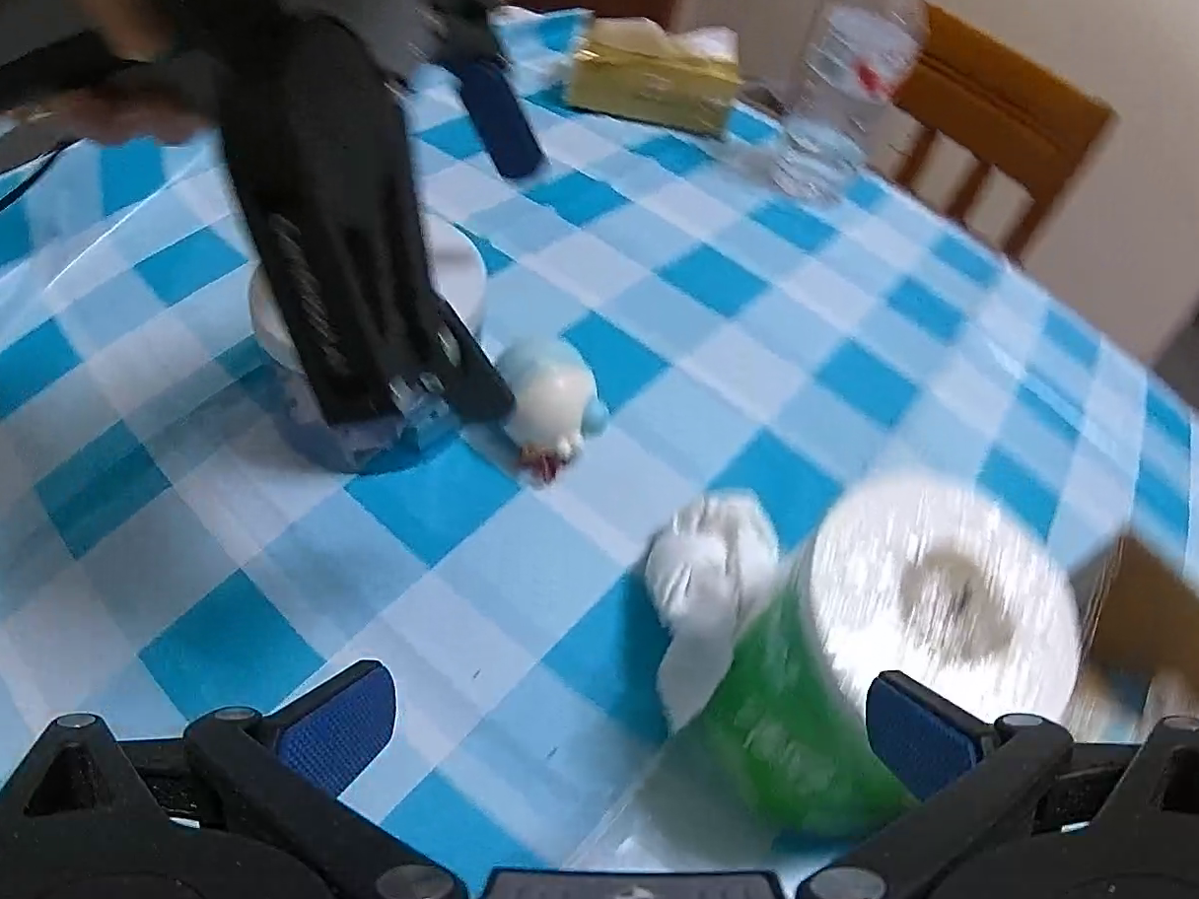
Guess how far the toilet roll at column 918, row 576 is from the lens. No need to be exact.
20 cm

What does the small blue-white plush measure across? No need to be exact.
4 cm

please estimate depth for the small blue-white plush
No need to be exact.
29 cm

